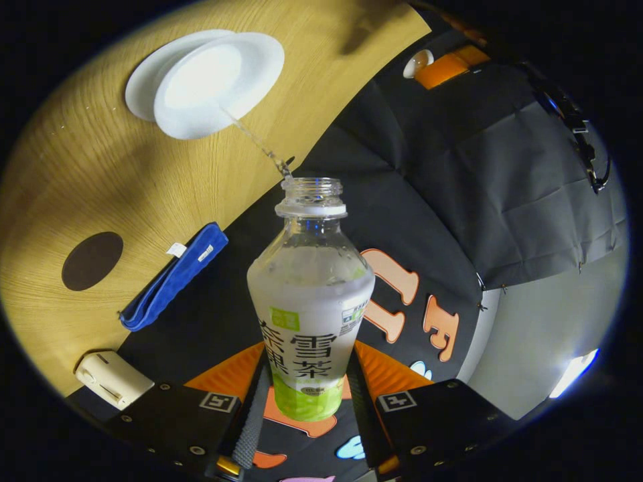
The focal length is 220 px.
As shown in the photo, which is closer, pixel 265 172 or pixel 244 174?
pixel 244 174

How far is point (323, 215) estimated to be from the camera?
8.3cm

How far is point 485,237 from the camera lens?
835 mm

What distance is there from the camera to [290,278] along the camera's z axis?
0.075 meters

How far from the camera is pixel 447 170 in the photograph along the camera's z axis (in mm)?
743

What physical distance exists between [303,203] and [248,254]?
0.511m

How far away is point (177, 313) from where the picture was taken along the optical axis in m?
0.429

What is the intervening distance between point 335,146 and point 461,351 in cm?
125.1

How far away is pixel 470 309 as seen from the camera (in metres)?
0.943

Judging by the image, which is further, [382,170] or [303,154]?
[382,170]

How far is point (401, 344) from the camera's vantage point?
640mm

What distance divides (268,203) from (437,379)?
1097 millimetres

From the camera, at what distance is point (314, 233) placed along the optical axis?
0.287 feet

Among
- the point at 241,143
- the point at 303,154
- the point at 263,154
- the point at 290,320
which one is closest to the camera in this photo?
the point at 290,320

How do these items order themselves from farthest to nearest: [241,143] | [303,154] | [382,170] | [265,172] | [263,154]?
[382,170], [303,154], [265,172], [263,154], [241,143]

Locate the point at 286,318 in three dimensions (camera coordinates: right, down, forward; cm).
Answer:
(-1.3, 3.2, 7.3)

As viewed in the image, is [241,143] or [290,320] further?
[241,143]

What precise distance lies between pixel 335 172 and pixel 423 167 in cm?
38.5

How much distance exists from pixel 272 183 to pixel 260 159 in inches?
8.45

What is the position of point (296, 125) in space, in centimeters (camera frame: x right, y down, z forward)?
(-5.0, -28.9, 40.7)

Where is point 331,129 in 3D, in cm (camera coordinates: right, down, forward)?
(4.3, -46.8, 69.7)

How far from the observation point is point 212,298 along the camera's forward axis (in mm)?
481

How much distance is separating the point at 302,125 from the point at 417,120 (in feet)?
1.854
